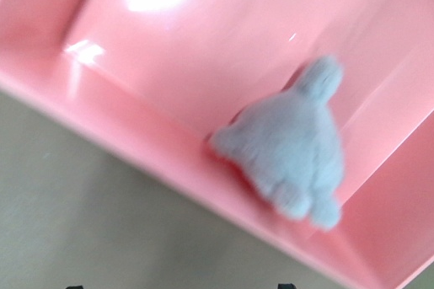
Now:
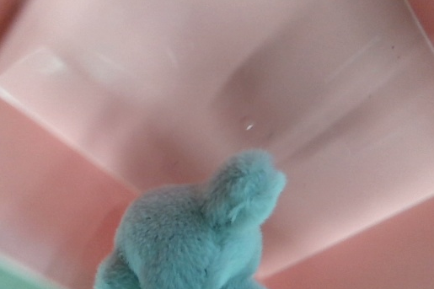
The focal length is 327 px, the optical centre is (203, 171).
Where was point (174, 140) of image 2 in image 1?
[233, 78]
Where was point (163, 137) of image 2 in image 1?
[223, 78]
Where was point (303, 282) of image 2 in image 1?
[372, 206]
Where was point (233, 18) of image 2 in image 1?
out of view
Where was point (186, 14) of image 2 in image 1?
out of view
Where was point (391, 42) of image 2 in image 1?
out of view
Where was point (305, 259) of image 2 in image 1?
[365, 189]
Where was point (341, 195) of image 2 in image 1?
[383, 107]
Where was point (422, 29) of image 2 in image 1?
out of view
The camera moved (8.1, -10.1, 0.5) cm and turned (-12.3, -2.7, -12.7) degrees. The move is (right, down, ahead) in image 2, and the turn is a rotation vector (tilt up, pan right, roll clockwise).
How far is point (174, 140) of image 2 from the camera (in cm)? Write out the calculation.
Same point in image 1: (233, 78)
Lens distortion: small
Corrected for the turn = (233, 78) rotated by (12.3, 2.7, 12.7) degrees = (282, 7)
Parallax in y = 7 − 140 = -133 px
Pixels from centre = 7 − 171 = -164 px
Depth = (focal length × move down − pixels from centre × move ahead) / parallax = (327 × (-10.1) − (-164) × 0.5) / (-133) = (-3302.7 − (-82)) / (-133) = -3220.7 / (-133) = 24.2 cm
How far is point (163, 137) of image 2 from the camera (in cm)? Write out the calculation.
Same point in image 1: (223, 78)
Lens distortion: small
Corrected for the turn = (223, 78) rotated by (12.3, 2.7, 12.7) degrees = (271, 5)
Parallax in y = 5 − 137 = -132 px
Pixels from centre = 5 − 171 = -166 px
Depth = (focal length × move down − pixels from centre × move ahead) / parallax = (327 × (-10.1) − (-166) × 0.5) / (-132) = (-3302.7 − (-83)) / (-132) = -3219.7 / (-132) = 24.4 cm
